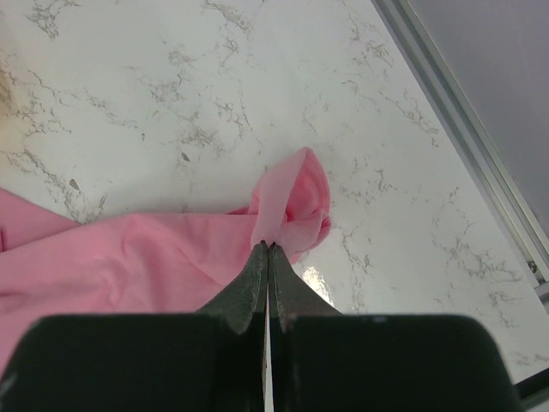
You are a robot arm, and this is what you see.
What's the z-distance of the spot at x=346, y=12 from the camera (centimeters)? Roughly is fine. 40
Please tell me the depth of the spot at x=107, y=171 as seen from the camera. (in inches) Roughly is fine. 15
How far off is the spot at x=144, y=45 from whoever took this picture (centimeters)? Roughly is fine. 40
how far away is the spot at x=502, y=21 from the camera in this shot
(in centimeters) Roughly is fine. 33
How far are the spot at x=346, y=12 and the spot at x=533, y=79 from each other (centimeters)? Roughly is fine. 21
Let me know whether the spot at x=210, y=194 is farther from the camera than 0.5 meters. nope
